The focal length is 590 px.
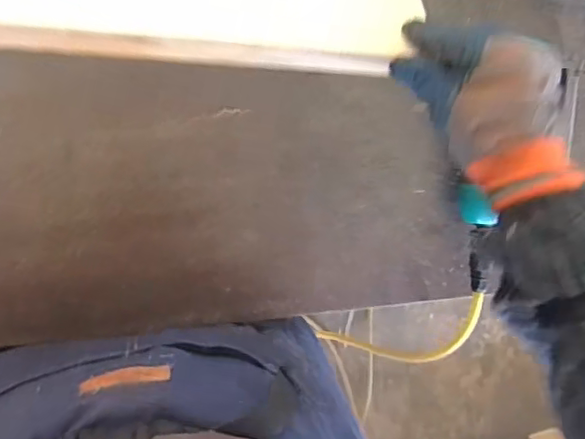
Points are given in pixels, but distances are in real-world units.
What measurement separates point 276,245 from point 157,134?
16.5cm

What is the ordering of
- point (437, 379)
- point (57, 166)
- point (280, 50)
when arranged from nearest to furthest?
point (280, 50)
point (57, 166)
point (437, 379)

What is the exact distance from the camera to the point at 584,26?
0.670 m

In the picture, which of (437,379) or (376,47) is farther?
(437,379)

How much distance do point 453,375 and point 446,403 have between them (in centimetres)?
7.3

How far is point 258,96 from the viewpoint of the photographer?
592mm

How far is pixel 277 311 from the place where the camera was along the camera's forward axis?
0.619 metres

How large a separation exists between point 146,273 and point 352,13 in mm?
320

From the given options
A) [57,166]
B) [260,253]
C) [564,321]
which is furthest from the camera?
[260,253]

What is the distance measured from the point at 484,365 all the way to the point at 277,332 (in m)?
1.058

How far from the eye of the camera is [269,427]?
0.395 meters

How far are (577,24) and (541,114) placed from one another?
1.135 ft

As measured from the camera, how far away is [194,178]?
59.0cm

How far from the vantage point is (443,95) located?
1.402ft

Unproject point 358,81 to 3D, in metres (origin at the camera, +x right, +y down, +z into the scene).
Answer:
(0.066, -0.143, 0.606)

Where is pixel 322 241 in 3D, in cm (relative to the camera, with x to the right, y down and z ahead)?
(2.9, 2.2, 62.2)

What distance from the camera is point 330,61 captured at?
1.461 feet

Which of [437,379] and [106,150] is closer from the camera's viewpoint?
[106,150]

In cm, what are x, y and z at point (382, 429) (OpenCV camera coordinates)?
(21.6, 51.9, 152.7)

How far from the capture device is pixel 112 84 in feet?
1.778

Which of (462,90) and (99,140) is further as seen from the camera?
(99,140)

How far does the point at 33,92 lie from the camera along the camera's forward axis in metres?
0.518

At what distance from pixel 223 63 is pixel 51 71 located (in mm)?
194
